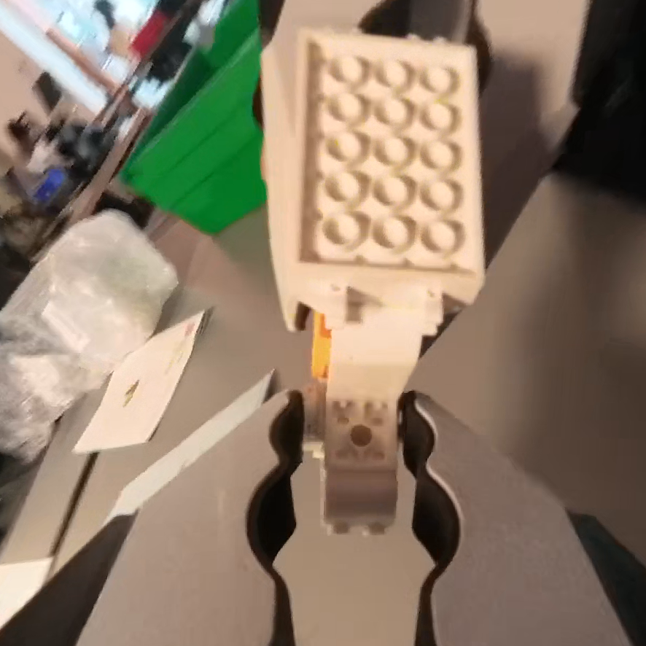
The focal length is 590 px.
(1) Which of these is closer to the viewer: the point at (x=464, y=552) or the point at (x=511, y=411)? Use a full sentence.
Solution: Comparing the point at (x=464, y=552) with the point at (x=511, y=411), the nearer to the camera is the point at (x=464, y=552).
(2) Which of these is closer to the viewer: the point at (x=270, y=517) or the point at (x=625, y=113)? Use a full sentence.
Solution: Comparing the point at (x=270, y=517) with the point at (x=625, y=113), the nearer to the camera is the point at (x=270, y=517).
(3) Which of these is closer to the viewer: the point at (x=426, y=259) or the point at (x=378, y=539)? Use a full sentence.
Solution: Comparing the point at (x=426, y=259) with the point at (x=378, y=539), the nearer to the camera is the point at (x=426, y=259).
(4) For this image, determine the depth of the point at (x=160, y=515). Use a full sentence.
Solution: The point at (x=160, y=515) has a depth from the camera of 92 mm.
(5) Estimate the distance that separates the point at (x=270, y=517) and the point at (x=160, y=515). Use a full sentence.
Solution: The straight-line distance between the point at (x=270, y=517) and the point at (x=160, y=515) is 18 mm.
